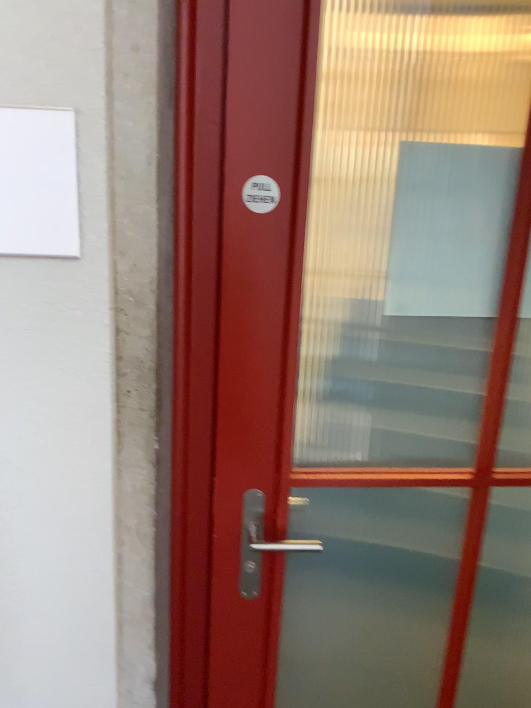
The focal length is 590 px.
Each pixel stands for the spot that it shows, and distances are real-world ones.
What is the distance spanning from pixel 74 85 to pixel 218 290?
37cm

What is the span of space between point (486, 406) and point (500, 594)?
0.39 metres

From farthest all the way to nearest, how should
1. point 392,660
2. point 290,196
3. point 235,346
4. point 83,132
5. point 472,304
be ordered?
1. point 392,660
2. point 472,304
3. point 235,346
4. point 290,196
5. point 83,132

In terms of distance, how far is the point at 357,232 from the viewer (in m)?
1.03

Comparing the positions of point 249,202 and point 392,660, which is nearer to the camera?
point 249,202

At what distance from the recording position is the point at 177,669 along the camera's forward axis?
46.9 inches

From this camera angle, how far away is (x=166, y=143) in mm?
902

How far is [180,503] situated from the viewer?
1097 millimetres

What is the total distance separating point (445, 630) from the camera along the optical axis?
1.20m

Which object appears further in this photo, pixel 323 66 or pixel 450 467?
pixel 450 467

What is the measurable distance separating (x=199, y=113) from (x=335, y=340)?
46 centimetres

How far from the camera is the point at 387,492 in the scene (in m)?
1.10

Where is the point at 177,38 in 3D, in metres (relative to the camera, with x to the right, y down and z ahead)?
(-0.13, -0.45, 0.86)

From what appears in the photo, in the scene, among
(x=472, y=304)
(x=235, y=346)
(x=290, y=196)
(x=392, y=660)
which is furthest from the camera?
(x=392, y=660)

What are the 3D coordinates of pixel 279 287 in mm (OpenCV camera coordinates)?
(25, -99, 992)

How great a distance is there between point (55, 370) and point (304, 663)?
77 cm

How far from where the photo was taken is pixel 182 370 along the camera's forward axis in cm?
103

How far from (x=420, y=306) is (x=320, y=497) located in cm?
40

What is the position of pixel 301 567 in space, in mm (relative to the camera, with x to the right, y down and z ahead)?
(73, 433, 1149)

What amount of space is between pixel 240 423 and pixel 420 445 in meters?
0.36

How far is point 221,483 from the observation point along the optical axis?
1.08 meters

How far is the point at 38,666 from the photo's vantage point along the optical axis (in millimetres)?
1078
